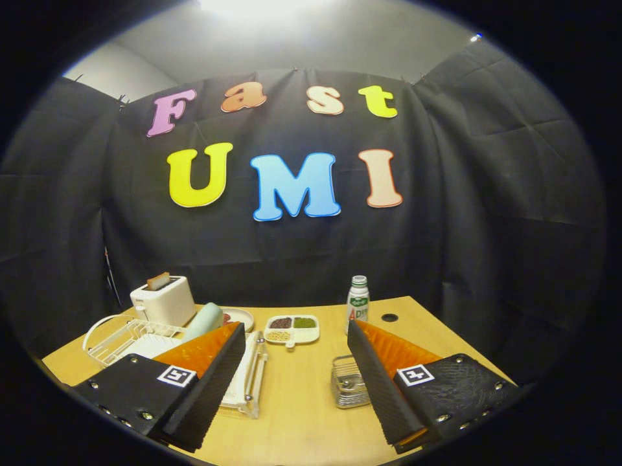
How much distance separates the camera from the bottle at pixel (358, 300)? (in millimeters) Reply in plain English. From where the picture was taken, the bottle at pixel (358, 300) is about 469 millimeters away.
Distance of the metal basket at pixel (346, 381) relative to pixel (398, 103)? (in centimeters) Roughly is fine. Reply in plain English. From pixel (398, 103) to the metal basket at pixel (346, 381) it is 130 centimeters.
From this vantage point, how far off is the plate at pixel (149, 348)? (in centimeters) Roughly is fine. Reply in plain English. The distance between the lens and the plate at pixel (149, 348) is 35 centimeters.
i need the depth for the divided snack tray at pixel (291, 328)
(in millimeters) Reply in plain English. The divided snack tray at pixel (291, 328) appears at a camera distance of 526 millimeters.
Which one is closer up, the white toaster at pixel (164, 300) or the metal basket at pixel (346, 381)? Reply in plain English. Between the metal basket at pixel (346, 381) and the white toaster at pixel (164, 300), the nearer to the camera turns out to be the metal basket.
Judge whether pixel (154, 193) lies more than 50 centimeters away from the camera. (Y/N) Y.
